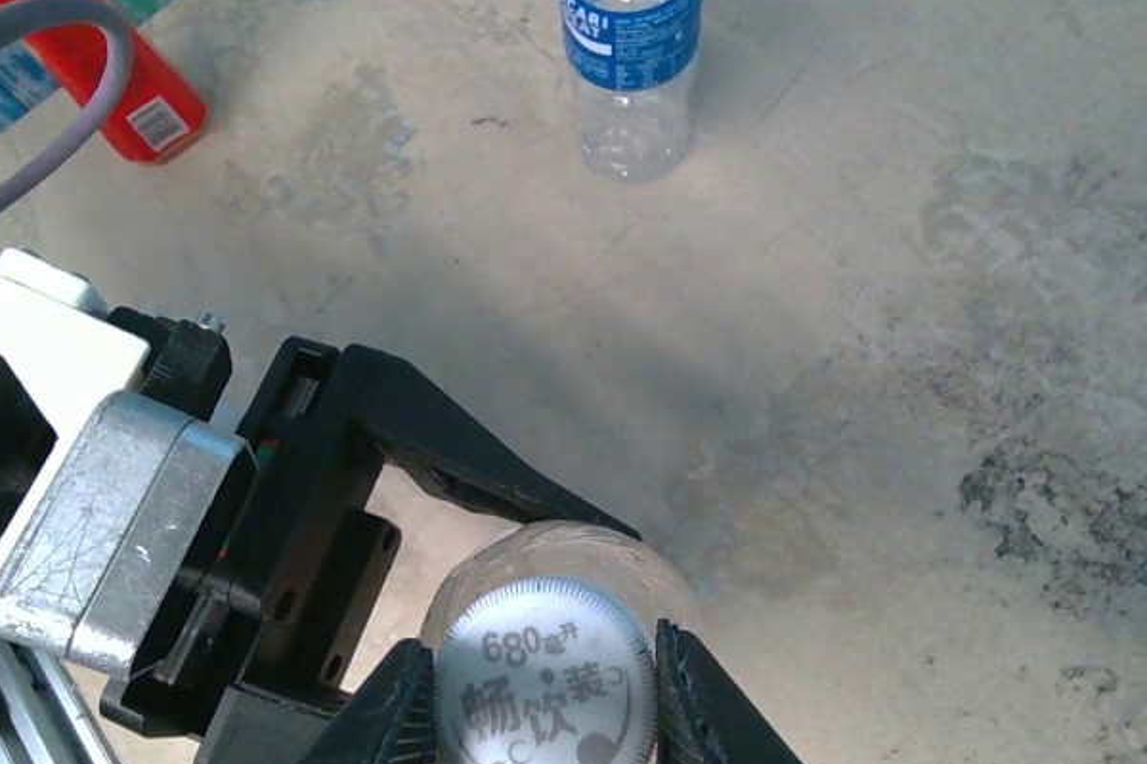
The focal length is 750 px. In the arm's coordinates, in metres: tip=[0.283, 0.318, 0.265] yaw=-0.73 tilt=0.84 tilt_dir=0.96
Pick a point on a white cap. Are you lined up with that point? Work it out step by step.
White cap: at (543, 707)
Where the gripper would land if lowered vertically: (547, 674)
Gap right in the image ≈ 0.000 m
Gap up in the image ≈ -0.004 m
Image right, in the arm's axes = (cos(yaw), sin(yaw)) = (cos(-0.73), sin(-0.73)) = (0.745, -0.667)
Image up, in the arm's axes = (-sin(yaw), cos(yaw)) = (0.667, 0.745)
Move = gap right · image right + gap up · image up = 0.000 · (0.745, -0.667) + (-0.004) · (0.667, 0.745) = (-0.003, -0.003) m
Goal = tip + move = (0.283, 0.318) + (-0.003, -0.003) = (0.280, 0.315) m
Distance to move = √((-0.003)² + (-0.003)²) = 0.004 m
Lined up (within 0.02 m)? 0.004 < 0.02, so yes
